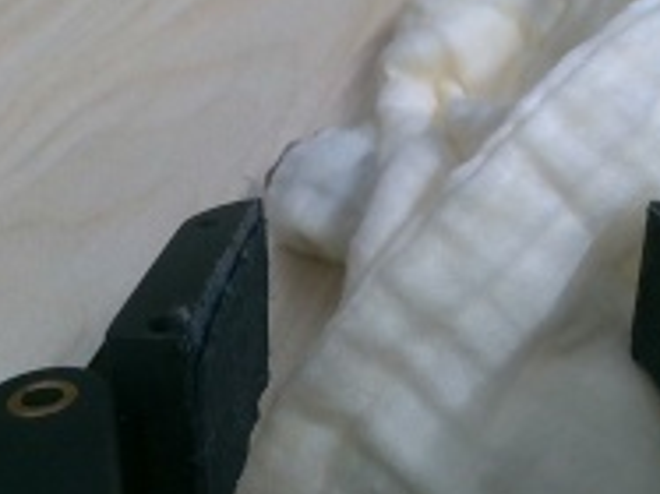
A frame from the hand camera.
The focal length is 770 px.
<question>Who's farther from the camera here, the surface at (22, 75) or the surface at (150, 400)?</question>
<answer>surface at (22, 75)</answer>
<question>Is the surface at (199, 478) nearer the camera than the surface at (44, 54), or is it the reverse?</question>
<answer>surface at (199, 478)</answer>
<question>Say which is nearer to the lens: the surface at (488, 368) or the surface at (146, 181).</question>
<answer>surface at (488, 368)</answer>
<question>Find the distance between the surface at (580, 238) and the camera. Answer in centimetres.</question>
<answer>9.3</answer>
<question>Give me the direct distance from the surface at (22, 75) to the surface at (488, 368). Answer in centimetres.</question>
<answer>11.5</answer>
